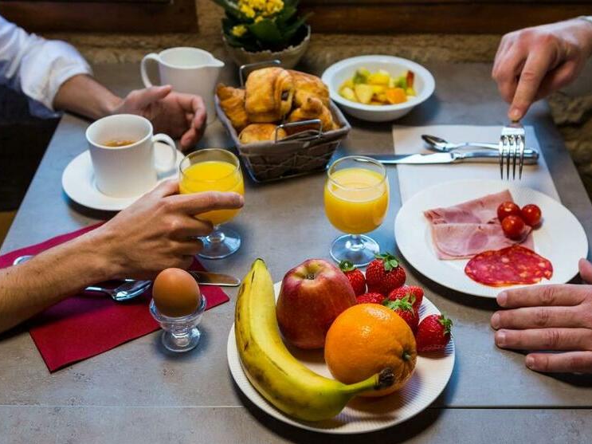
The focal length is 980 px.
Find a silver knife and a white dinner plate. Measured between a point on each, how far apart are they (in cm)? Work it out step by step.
Silver knife: at (452, 157), depth ≈ 123.0 cm
White dinner plate: at (361, 406), depth ≈ 89.6 cm
Offset in the image plane ≈ 28.4 cm
Depth offset = 123.0 − 89.6 = 33.4 cm
Total distance = √(offset in the image plane² + depth offset²) = √(28.4² + 33.4²) = 43.8 cm
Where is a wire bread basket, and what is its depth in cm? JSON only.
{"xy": [288, 148], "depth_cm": 114.5}
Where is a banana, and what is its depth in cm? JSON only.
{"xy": [281, 363], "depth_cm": 88.6}
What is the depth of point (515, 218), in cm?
109.3
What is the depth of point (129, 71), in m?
1.445
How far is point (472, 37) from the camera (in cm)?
148.2
